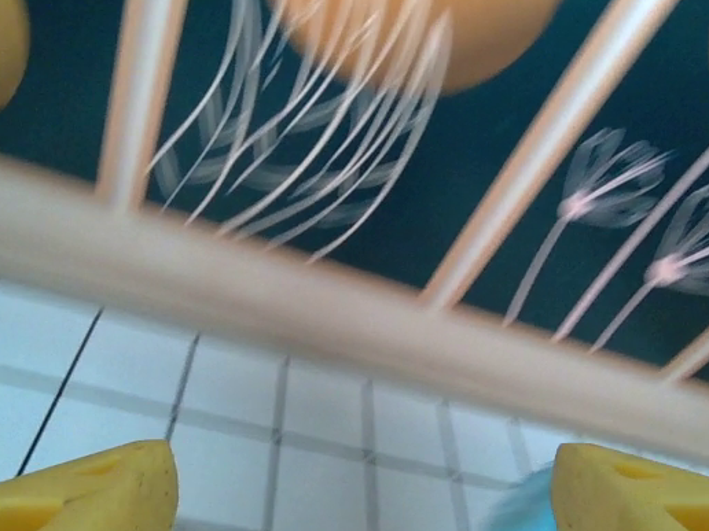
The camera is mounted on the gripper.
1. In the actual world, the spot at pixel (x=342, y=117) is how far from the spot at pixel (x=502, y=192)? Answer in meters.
0.173
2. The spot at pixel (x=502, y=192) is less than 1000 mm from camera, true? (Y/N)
Y
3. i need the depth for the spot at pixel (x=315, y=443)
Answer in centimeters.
54.1
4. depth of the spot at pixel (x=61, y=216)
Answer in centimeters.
53.6
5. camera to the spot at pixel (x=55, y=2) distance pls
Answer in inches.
16.4
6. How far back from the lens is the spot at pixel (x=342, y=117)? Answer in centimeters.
47.9
